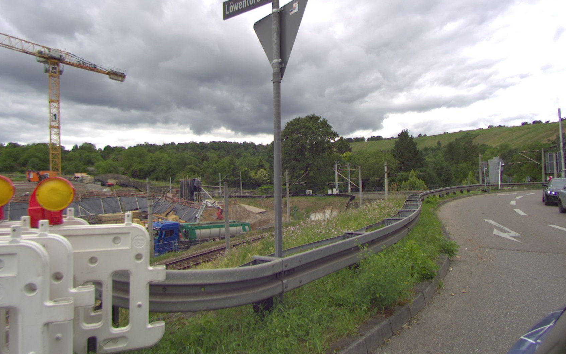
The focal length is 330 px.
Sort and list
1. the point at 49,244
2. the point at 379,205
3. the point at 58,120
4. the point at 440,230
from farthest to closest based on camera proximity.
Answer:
the point at 58,120 > the point at 49,244 > the point at 379,205 > the point at 440,230

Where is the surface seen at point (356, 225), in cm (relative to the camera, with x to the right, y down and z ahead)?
(176, 112, 816)

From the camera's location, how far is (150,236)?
25516 mm

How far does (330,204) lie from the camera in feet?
206

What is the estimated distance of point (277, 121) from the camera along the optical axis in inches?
133

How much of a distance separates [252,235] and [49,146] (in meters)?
53.2

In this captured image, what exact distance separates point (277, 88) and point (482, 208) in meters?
16.0

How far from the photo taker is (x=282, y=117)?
341cm

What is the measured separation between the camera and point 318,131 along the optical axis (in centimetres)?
7741

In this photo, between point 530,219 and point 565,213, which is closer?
point 530,219

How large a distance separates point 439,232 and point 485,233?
220 cm

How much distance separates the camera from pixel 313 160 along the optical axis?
260 feet

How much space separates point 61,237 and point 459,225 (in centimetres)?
4675

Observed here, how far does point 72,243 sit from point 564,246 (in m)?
43.9

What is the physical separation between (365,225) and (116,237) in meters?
42.4

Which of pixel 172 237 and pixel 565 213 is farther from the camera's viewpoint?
pixel 172 237

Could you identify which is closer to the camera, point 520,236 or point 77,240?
point 520,236

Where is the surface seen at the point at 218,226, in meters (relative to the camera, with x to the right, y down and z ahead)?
(-6.73, 5.00, 34.57)

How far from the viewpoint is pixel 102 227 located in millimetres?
51087

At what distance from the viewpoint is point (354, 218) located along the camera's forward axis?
8233 mm

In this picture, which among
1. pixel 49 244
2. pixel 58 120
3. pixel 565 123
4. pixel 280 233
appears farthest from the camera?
pixel 58 120

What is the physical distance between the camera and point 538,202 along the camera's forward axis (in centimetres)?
1974

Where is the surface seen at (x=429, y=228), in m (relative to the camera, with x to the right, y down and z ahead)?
(3.50, 1.19, 8.28)
